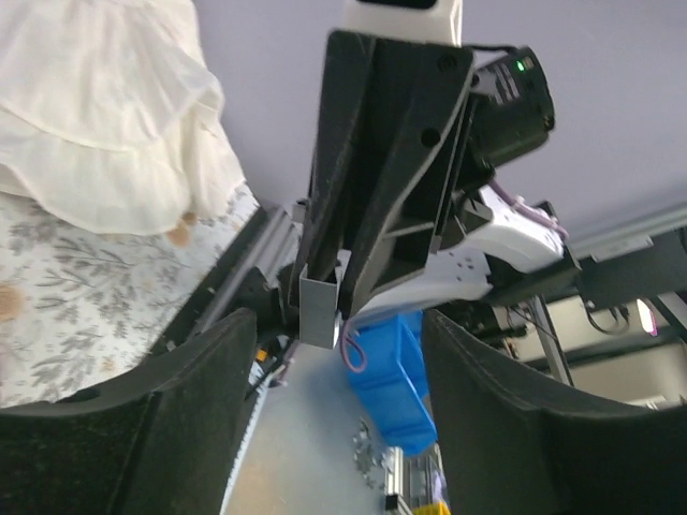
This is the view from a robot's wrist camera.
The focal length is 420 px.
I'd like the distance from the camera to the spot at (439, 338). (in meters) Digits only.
0.120
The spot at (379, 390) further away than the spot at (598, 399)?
yep
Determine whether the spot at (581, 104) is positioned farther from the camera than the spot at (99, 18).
yep
